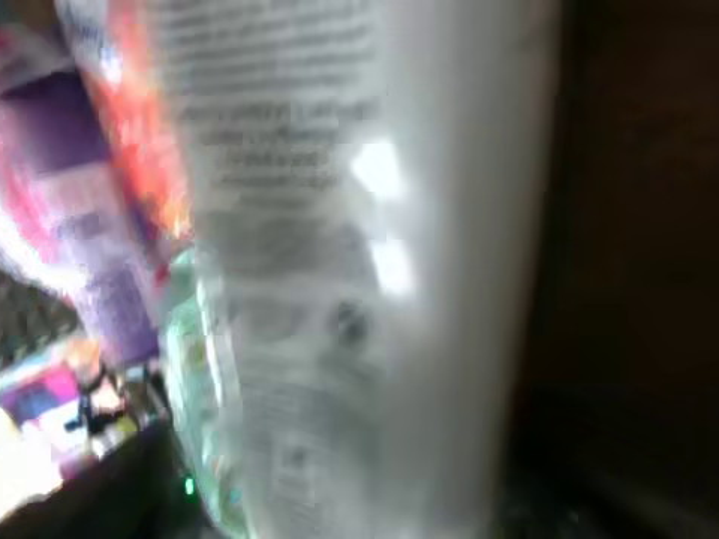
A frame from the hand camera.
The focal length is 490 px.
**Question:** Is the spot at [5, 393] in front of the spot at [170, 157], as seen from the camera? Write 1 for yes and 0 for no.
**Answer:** 0

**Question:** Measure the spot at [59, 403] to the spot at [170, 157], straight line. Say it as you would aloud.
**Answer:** two hundred forty-seven centimetres

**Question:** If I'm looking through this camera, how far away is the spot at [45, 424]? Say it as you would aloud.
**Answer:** two hundred sixteen centimetres

